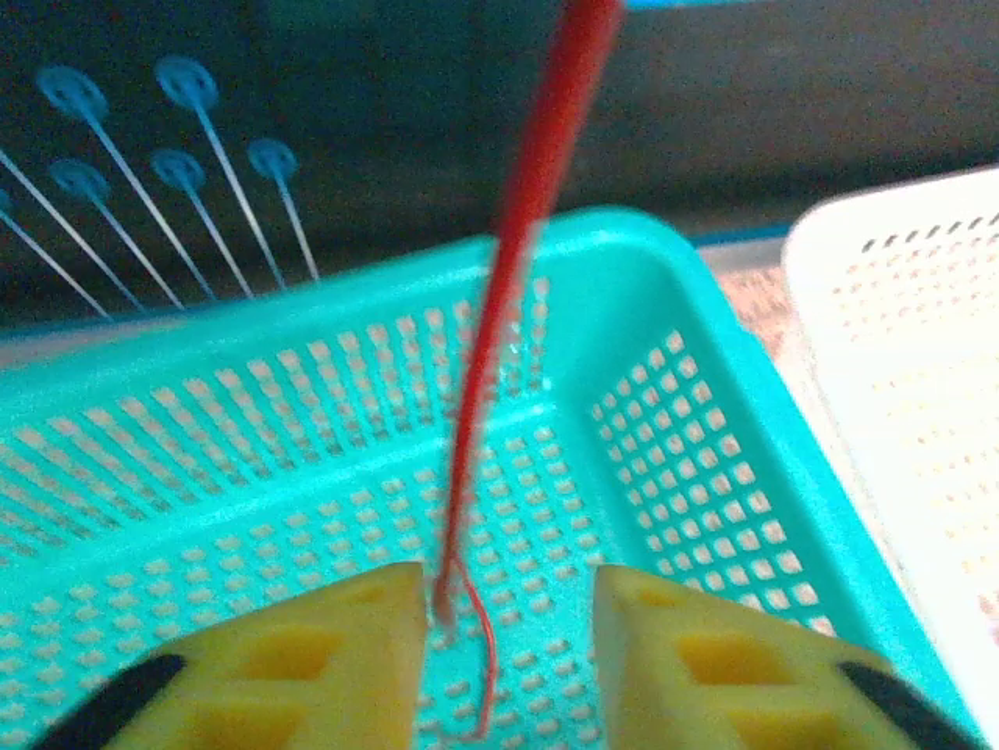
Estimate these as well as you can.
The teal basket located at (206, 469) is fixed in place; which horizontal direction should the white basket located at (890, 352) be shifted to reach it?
left
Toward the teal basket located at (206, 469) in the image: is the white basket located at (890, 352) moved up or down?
down
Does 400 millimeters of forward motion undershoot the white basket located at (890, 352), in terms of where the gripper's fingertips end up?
No.
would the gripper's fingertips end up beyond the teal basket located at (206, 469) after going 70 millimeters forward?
No.
